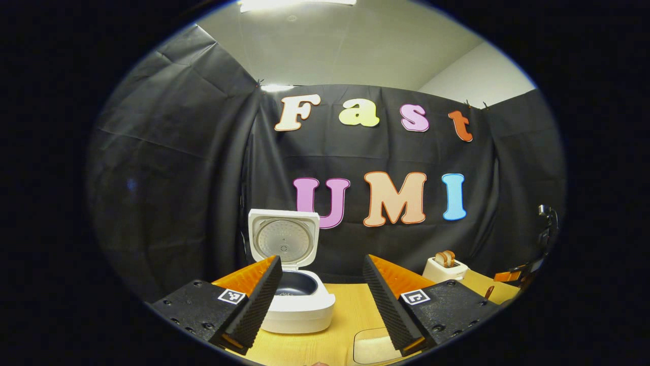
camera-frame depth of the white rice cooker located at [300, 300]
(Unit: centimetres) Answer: 30.6 centimetres from the camera.
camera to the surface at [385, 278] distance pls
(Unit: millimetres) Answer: 94 millimetres, roughly.
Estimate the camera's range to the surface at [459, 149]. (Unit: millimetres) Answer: Somewhere near 685 millimetres.
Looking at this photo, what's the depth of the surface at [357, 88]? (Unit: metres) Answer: The camera is 0.868 metres from the surface at [357, 88].
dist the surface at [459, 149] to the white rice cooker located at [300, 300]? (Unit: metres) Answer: Roughly 1.089 metres.
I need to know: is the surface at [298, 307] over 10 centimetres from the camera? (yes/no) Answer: Yes
